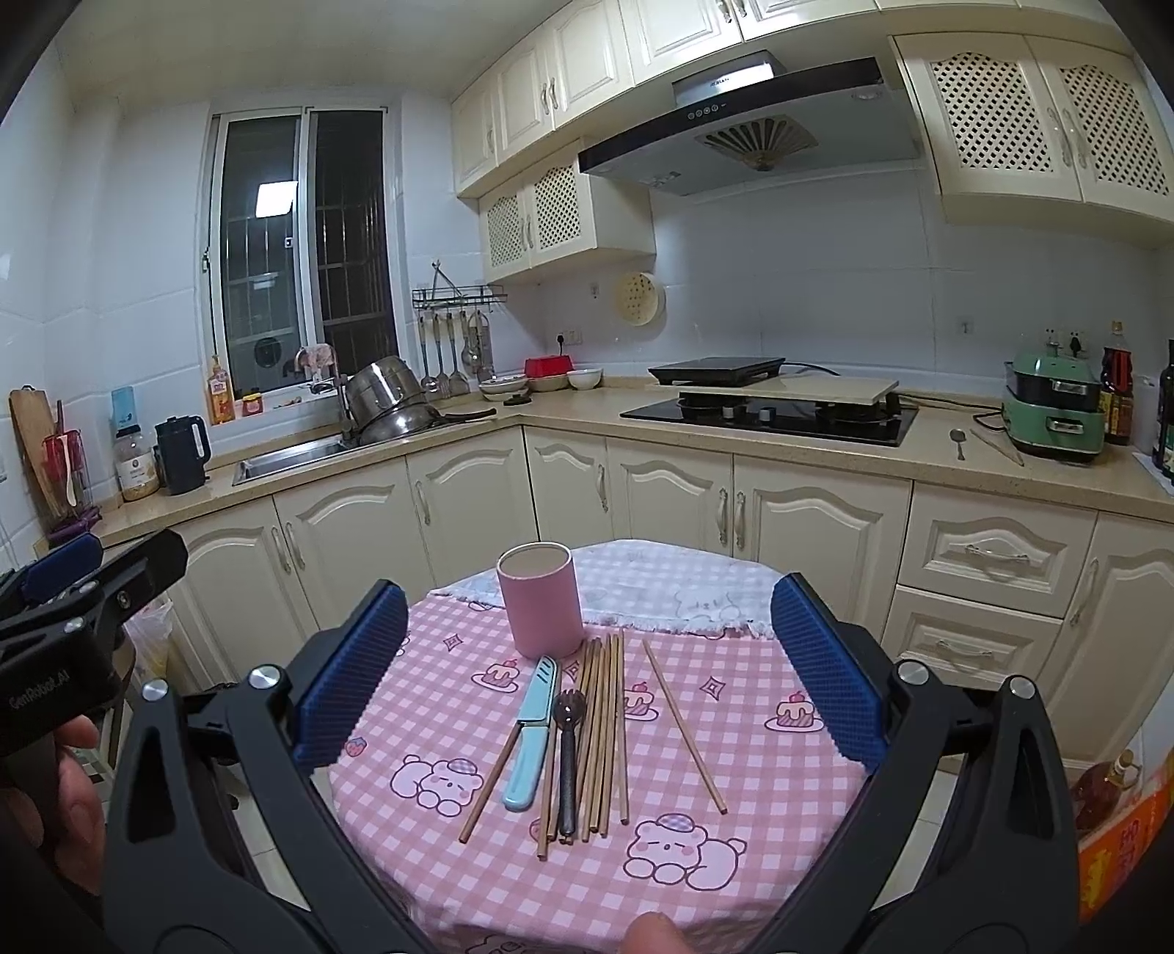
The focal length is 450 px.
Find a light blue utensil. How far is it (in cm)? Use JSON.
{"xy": [540, 693], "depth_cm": 40.6}
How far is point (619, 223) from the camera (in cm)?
152.1
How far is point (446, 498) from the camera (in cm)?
142.0
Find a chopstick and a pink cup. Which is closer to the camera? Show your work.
Chopstick: at (666, 690), depth ≈ 39.8 cm
Pink cup: at (548, 617), depth ≈ 45.5 cm
Comparison: 39.8 < 45.5
Closer: chopstick
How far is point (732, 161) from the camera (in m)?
1.150
